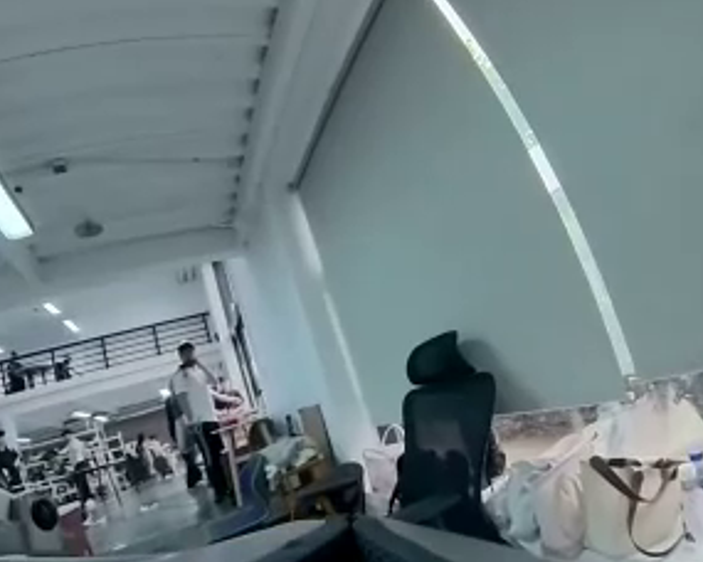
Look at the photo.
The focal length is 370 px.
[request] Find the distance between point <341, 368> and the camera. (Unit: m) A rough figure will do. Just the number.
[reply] 2.4
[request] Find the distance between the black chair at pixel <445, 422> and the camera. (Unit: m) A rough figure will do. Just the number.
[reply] 1.3
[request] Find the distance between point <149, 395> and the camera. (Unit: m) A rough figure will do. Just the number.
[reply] 4.1
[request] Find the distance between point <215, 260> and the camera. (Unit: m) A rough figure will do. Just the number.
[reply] 3.5
